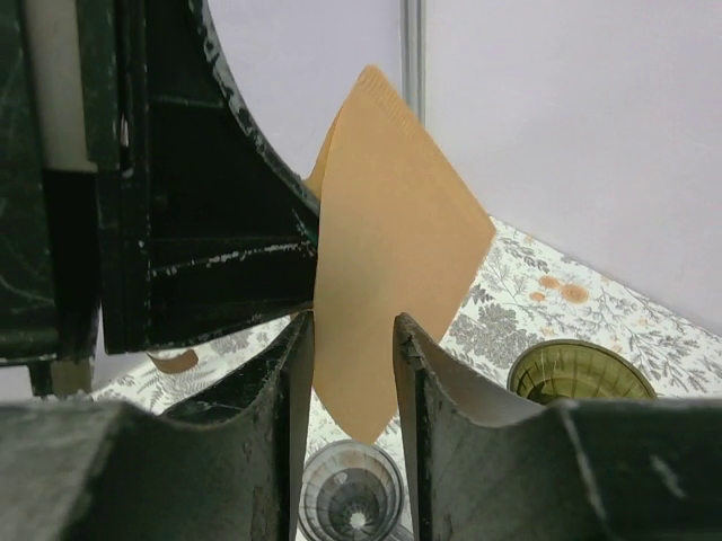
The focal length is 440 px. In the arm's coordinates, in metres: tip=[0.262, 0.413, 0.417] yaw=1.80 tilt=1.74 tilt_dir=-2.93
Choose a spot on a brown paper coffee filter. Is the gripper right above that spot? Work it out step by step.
Brown paper coffee filter: at (404, 236)
Where the gripper would land: (352, 324)
Error right in the picture ≈ 0.019 m
Error up in the picture ≈ 0.019 m
Picture right, in the arm's axes = (cos(yaw), sin(yaw)) = (cos(1.80), sin(1.80)) = (-0.227, 0.974)
Picture up, in the arm's axes = (-sin(yaw), cos(yaw)) = (-0.974, -0.227)
Move = error right · picture right + error up · picture up = 0.019 · (-0.227, 0.974) + 0.019 · (-0.974, -0.227) = (-0.023, 0.014) m
Target = tip + move = (0.262, 0.413) + (-0.023, 0.014) = (0.239, 0.427) m
Length of the move = √((-0.023)² + 0.014²) = 0.027 m
Lined up (within 0.02 m)? 0.027 ≥ 0.02, so no
